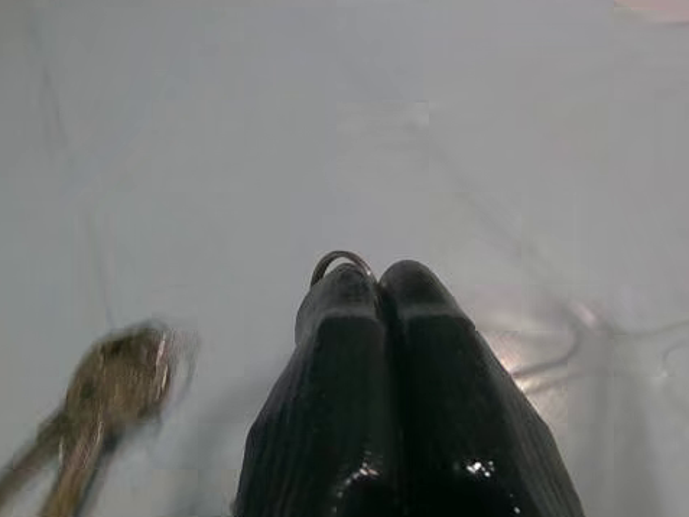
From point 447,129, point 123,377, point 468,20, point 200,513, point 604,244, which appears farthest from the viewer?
point 468,20

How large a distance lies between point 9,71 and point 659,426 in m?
0.265

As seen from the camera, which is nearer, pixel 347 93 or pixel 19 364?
pixel 19 364

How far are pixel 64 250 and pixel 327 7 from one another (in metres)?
0.186

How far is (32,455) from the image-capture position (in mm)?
120

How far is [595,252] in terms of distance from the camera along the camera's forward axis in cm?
16.0

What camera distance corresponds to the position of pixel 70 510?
0.112 meters

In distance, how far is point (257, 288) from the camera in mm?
153

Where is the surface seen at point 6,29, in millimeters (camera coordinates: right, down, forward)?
(-161, -109, 275)

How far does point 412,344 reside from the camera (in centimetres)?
7.3

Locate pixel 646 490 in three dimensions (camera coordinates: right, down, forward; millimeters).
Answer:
(58, 44, 113)

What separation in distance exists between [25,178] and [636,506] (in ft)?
0.633

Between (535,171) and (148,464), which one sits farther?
(535,171)

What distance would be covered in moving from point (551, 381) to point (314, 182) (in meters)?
0.093

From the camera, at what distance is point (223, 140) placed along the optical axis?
0.669 ft

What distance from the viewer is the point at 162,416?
125 millimetres

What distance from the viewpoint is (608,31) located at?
0.264 metres

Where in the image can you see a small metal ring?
(340, 263)
